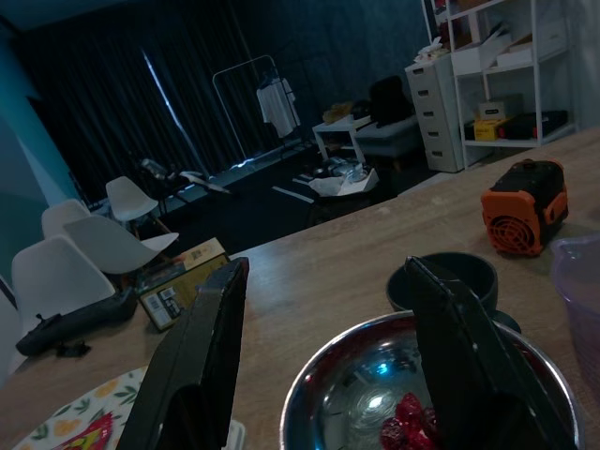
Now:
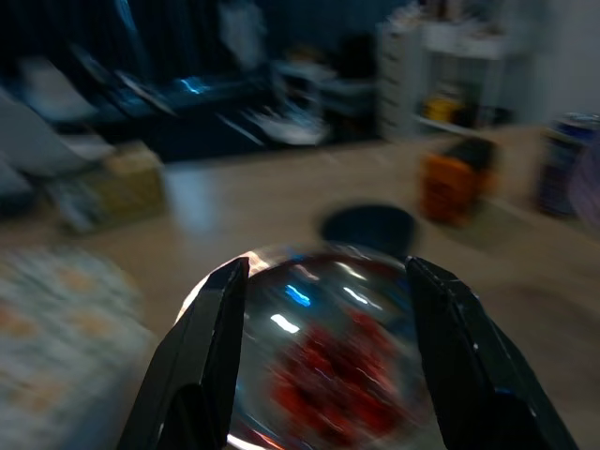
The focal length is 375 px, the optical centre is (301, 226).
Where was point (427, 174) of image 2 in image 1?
[485, 210]
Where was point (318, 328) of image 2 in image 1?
[408, 396]
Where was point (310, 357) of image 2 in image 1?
[406, 431]
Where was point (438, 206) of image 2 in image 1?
[506, 238]
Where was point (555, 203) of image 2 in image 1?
out of view
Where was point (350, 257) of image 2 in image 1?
hidden
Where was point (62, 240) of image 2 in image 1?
[149, 336]
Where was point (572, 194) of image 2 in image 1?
out of view
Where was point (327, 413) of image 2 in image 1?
out of view
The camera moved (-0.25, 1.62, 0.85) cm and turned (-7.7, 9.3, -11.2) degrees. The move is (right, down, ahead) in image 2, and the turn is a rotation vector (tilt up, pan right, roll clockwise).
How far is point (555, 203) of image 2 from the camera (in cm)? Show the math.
In image 1: out of view, so can't triangulate
Estimated depth ≈ 40.6 cm
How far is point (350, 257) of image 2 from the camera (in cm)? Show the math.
In image 1: hidden, so can't triangulate
Estimated depth ≈ 26.1 cm
